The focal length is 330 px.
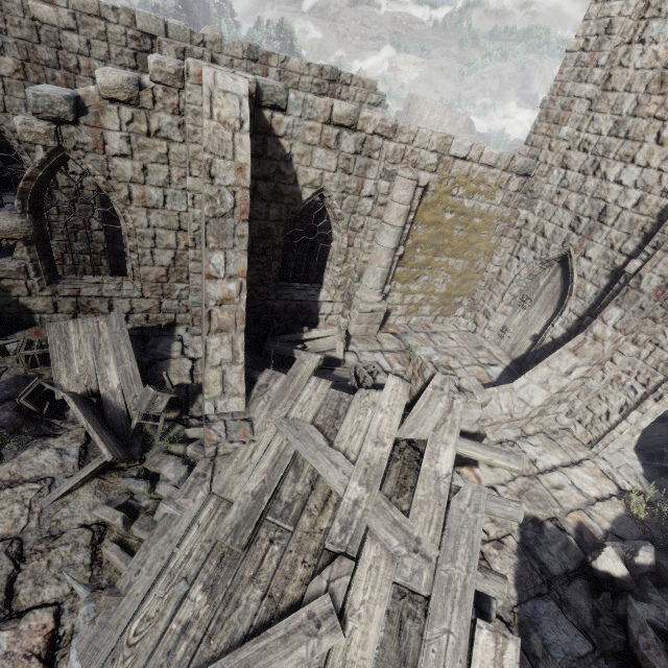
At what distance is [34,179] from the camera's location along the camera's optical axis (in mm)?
6582

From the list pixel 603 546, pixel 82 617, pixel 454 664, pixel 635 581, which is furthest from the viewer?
pixel 603 546

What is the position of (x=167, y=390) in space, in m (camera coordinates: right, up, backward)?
(-3.43, -1.17, -6.89)

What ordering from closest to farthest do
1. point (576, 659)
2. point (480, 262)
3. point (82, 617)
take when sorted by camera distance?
1. point (82, 617)
2. point (576, 659)
3. point (480, 262)

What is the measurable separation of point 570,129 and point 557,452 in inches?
355

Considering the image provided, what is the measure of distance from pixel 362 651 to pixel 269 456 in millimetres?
2758

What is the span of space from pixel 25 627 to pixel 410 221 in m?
10.7

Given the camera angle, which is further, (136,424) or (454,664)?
(136,424)

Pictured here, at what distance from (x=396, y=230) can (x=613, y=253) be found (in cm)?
568

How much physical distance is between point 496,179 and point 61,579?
1296 cm

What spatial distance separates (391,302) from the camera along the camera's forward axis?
11.6 m

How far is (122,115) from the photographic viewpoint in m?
6.39

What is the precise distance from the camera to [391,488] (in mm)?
5191

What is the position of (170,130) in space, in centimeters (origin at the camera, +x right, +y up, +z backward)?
(-332, 412, -678)

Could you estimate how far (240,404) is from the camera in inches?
248

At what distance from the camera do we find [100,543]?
16.5 ft

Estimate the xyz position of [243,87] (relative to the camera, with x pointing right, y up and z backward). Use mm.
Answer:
(-1513, 4137, -5598)

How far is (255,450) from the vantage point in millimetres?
5730

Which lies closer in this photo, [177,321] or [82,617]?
[82,617]

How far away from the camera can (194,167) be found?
711cm

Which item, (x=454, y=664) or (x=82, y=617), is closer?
(x=454, y=664)

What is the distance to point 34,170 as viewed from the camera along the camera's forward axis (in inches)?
255

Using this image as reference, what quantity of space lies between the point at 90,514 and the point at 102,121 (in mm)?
6998
